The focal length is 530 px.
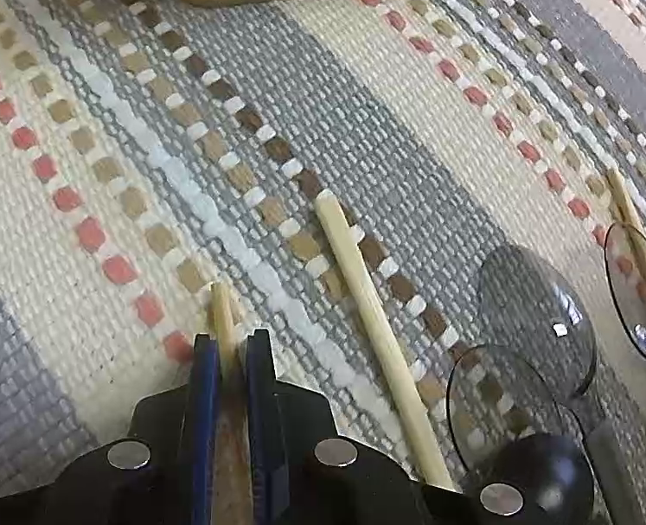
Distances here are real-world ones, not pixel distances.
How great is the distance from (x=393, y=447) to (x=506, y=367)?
0.041 metres

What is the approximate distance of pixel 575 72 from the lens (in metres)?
0.189

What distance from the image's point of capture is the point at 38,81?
141 millimetres

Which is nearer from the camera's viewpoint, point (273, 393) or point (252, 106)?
point (273, 393)

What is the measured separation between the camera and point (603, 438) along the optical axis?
0.148 meters

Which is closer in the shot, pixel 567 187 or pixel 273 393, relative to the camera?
pixel 273 393

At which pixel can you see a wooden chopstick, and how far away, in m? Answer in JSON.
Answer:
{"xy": [225, 318], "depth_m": 0.133}

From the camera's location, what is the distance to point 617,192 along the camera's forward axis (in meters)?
0.175

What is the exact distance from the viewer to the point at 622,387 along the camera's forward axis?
15.5 cm

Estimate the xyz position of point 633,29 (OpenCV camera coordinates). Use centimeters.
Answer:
(15.8, -10.7, 21.0)

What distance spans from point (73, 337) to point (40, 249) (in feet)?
0.087

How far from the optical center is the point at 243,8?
164mm

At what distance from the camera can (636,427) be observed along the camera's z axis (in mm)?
152

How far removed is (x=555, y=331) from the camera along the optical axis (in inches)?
6.08

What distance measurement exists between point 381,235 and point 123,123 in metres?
0.082

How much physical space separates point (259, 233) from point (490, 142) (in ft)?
0.276

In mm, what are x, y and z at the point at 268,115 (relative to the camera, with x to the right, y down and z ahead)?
(-16, -44, 154)

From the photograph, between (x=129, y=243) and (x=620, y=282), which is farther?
(x=620, y=282)
